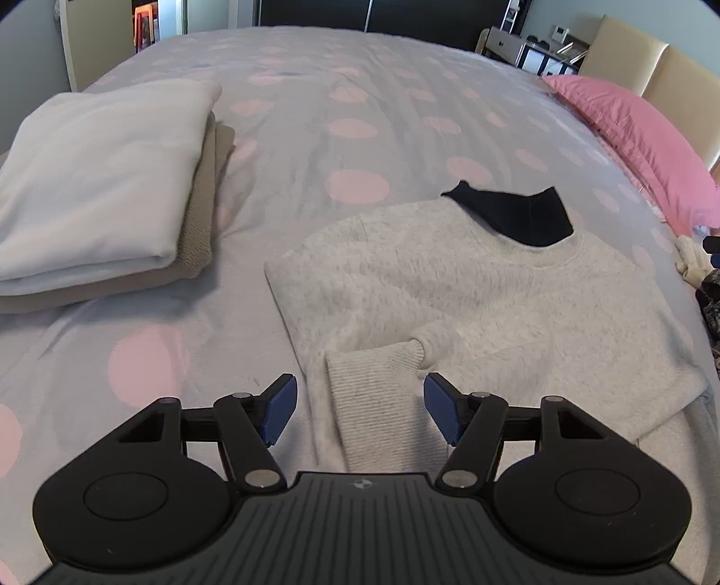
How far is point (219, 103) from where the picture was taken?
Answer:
Depth: 18.2in.
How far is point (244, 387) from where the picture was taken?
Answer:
Depth: 8.6in.
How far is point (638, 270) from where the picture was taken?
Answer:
Depth: 13.8in.
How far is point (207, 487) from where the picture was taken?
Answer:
Depth: 2.1in.
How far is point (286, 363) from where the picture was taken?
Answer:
Depth: 9.3in.
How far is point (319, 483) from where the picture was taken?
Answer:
Depth: 2.4in.
